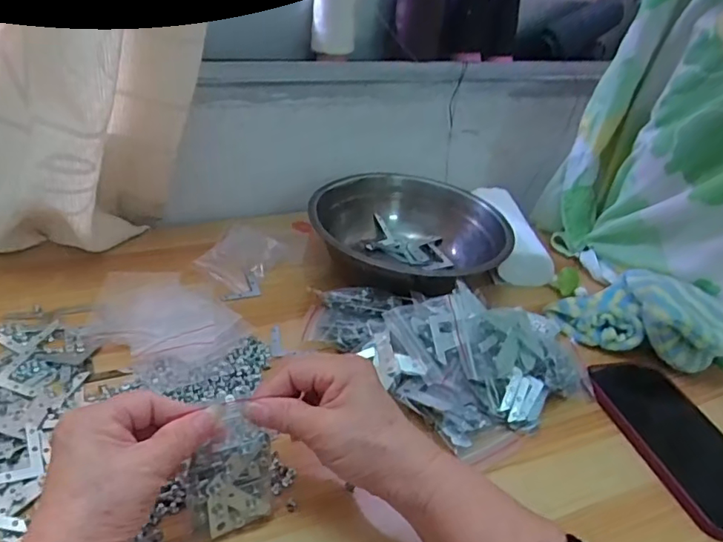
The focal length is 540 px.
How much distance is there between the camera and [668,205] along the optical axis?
59.3 cm

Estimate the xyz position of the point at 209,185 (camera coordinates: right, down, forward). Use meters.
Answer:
(-0.184, -0.102, 0.652)

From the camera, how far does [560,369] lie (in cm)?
46.7

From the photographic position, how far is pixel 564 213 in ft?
2.263

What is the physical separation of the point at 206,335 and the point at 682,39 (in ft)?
1.786

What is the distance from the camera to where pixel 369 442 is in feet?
0.974

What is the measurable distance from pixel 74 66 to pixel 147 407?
30.3cm

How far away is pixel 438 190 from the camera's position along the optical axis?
662 millimetres

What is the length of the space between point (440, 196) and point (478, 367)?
268 millimetres

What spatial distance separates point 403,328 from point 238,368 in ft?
0.476

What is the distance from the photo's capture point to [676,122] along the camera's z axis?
1.898 ft

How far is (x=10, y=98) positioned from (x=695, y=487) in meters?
0.684

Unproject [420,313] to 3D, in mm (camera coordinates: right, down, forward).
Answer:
(51, 38, 479)

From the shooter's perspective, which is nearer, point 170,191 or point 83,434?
point 83,434

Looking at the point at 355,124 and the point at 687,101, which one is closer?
the point at 687,101

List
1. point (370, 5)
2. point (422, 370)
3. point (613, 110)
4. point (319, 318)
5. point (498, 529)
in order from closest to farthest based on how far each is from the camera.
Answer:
point (498, 529) → point (422, 370) → point (319, 318) → point (613, 110) → point (370, 5)

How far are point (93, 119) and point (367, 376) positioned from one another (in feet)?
1.054

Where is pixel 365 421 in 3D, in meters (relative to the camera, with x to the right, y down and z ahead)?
(0.002, 0.086, 0.304)

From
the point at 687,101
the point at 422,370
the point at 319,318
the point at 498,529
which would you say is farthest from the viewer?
the point at 687,101

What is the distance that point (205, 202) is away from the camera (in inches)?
25.91

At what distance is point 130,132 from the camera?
55.8cm

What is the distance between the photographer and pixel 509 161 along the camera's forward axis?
0.835m

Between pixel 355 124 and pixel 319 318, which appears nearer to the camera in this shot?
pixel 319 318
